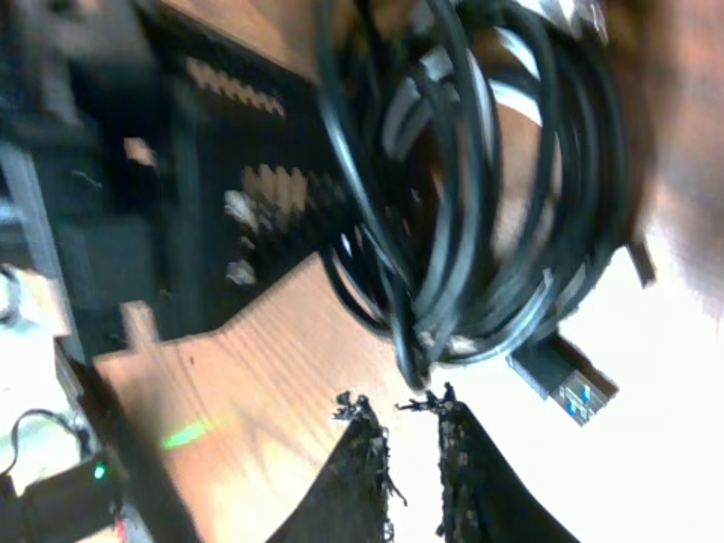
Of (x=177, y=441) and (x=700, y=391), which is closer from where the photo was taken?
(x=700, y=391)

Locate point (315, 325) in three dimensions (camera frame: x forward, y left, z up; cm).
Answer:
(23.5, 2.1, -2.5)

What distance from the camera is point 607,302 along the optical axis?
13.2cm

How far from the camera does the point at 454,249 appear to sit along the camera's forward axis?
0.130 meters

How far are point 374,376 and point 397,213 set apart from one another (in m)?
0.080

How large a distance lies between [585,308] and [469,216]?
0.046 meters

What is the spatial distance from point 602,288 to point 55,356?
2.065 ft

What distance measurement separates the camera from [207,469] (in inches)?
14.23

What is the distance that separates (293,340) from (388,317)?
10.2 cm

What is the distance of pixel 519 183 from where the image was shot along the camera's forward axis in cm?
14.5

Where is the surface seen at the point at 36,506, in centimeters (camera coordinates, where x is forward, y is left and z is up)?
(41.8, 26.5, -19.2)

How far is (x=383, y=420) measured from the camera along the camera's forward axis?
21.1cm

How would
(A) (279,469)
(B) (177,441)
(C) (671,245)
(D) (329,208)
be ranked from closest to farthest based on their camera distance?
(C) (671,245)
(D) (329,208)
(A) (279,469)
(B) (177,441)

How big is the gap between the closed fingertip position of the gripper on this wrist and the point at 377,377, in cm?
11.4

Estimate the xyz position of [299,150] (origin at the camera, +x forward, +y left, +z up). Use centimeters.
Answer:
(13.3, 1.7, 3.3)

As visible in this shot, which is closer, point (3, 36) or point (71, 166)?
point (71, 166)

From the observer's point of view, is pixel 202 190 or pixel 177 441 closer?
pixel 202 190

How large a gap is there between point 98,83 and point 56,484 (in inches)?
17.16

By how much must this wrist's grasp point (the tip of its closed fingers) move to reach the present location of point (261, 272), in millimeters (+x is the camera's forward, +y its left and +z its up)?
(46, 35, 34)

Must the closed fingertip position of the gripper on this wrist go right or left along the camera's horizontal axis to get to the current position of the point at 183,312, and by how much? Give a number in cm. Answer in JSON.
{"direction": "left", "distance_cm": 5.3}

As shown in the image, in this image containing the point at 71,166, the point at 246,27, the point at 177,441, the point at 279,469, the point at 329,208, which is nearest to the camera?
the point at 71,166

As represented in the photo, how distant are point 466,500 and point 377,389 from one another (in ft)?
0.485

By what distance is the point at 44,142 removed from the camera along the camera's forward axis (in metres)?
0.096

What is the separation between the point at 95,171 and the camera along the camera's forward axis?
0.100 metres

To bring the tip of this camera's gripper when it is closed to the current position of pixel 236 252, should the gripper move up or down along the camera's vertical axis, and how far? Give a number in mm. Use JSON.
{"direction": "up", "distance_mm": 39}

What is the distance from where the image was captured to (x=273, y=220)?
0.441 feet

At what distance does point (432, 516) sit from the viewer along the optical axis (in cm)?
6.1
